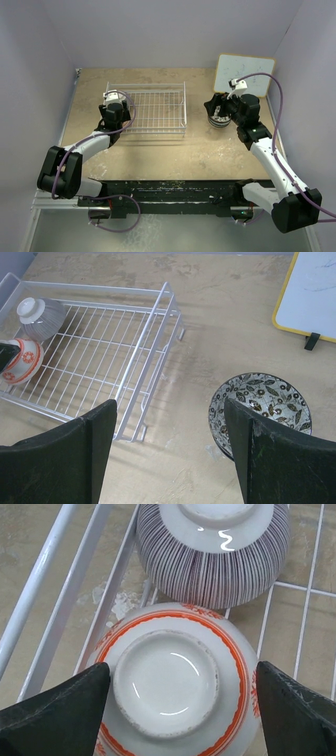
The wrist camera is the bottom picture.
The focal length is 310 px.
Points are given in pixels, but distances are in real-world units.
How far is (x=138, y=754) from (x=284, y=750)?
7.3 centimetres

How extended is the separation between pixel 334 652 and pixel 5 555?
0.295 metres

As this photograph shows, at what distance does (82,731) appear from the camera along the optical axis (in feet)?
0.391

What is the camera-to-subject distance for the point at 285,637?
9.63 inches

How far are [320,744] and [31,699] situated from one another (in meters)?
0.086

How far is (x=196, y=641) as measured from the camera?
5.69 inches

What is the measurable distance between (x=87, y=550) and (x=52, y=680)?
13.2 cm

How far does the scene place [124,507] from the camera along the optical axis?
287mm

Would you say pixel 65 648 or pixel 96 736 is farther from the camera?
pixel 65 648

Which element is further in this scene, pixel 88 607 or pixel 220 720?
pixel 88 607

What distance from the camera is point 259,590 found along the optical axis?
0.200 m

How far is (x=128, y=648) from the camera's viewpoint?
147mm

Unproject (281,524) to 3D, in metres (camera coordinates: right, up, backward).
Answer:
(0.071, 0.065, -0.182)

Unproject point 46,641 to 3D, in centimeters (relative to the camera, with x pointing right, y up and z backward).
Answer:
(-5.5, -0.5, -14.6)

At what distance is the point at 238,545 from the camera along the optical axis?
0.567 feet

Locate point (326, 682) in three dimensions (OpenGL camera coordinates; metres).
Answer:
(0.125, -0.042, -0.233)

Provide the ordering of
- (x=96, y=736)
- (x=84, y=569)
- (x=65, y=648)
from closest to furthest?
(x=96, y=736)
(x=84, y=569)
(x=65, y=648)

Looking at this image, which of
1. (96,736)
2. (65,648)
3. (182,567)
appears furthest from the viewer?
(65,648)

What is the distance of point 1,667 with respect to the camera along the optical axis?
11.7 centimetres

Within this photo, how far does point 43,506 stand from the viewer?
0.963 ft

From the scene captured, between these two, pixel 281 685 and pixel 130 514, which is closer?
pixel 281 685

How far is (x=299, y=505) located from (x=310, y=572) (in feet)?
0.225

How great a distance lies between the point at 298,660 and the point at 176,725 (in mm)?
144
